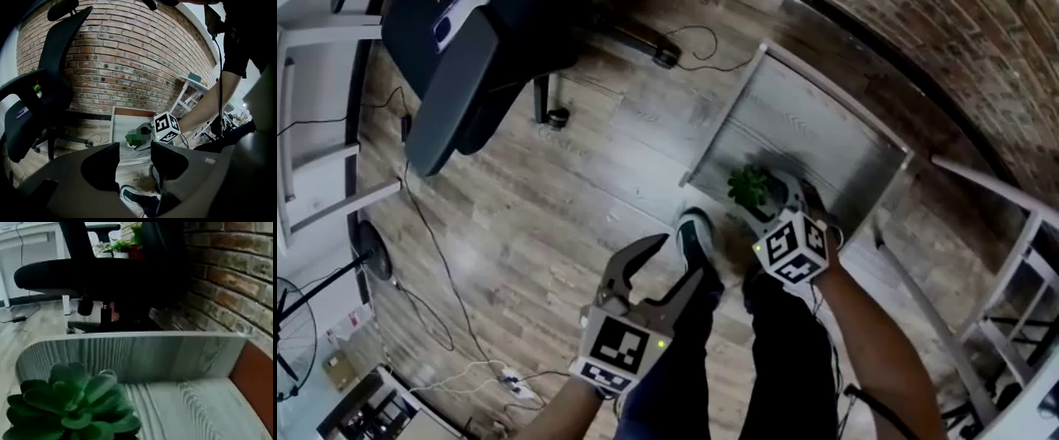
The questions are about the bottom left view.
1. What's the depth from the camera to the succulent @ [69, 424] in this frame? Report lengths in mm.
Roughly 57 millimeters.
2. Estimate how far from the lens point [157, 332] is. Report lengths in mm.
Roughly 182 millimeters.
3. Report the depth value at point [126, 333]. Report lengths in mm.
Roughly 172 millimeters.
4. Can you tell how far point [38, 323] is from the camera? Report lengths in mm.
Roughly 1182 millimeters.
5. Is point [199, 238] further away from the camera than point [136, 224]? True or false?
False.
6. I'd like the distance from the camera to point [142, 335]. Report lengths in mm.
Roughly 172 millimeters.
